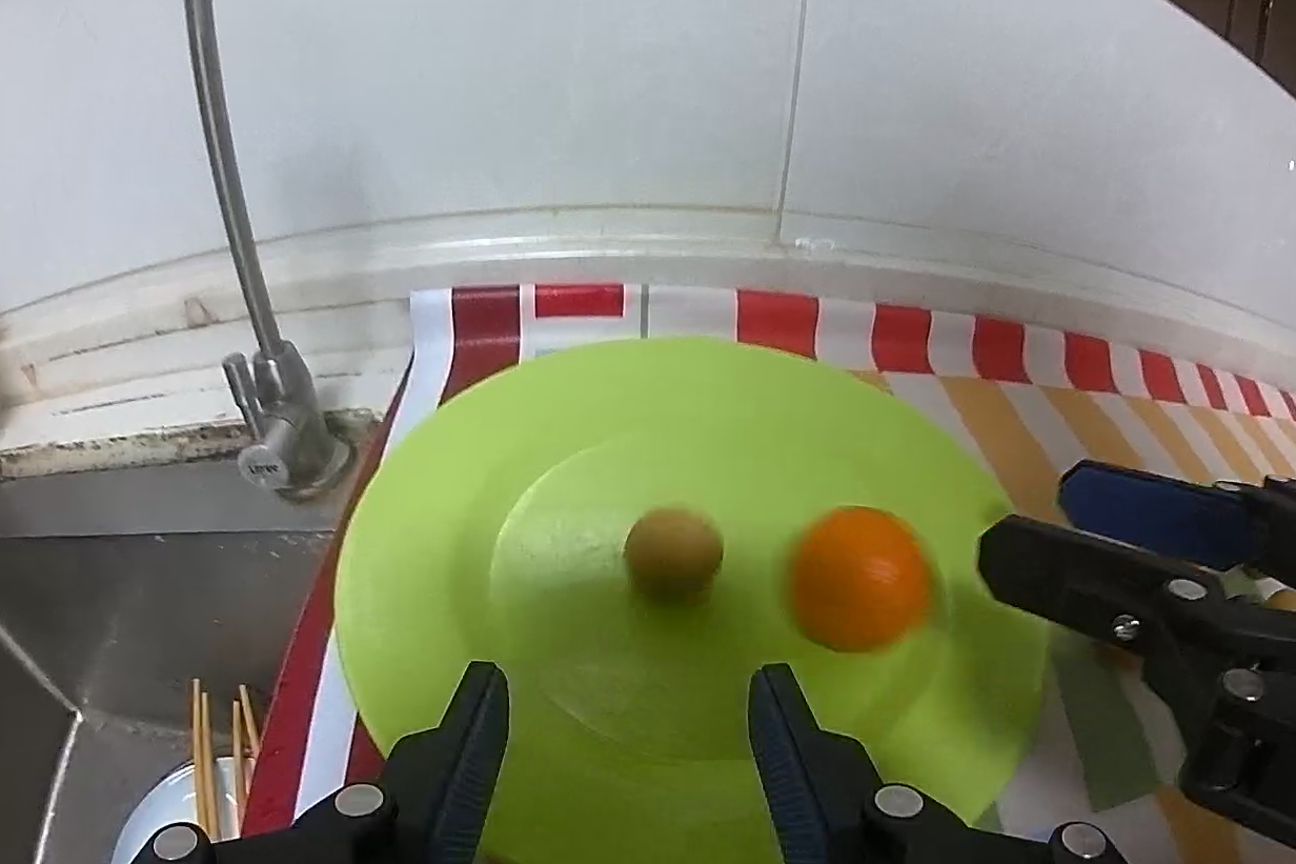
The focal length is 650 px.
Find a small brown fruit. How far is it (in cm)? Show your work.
Pixel: (673, 554)
Edge pixels: (647, 596), (696, 511)
Size in the image = √((696 - 647)² + (596 - 511)²) = 98 px
Physical size ≈ 2.9 cm
Distance from the camera = focal length · physical size / size in the image = 650 · 2.9 / 98 = 19.2 cm
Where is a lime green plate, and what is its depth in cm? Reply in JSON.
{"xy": [742, 801], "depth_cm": 14.3}
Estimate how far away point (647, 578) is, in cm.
18.7
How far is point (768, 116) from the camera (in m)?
0.253
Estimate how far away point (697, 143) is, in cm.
26.3
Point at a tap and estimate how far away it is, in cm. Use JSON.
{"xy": [216, 148], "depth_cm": 15.6}
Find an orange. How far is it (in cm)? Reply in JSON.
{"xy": [859, 580], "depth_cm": 17.0}
